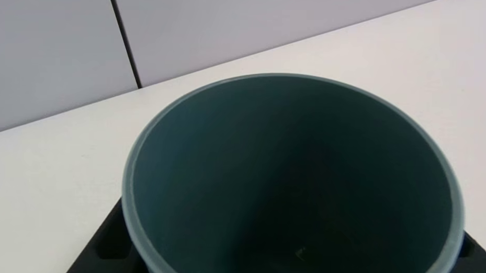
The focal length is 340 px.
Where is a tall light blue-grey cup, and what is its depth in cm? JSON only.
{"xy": [294, 203], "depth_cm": 12.7}
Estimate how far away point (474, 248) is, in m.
0.080
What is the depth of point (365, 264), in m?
0.110
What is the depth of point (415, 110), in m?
0.279
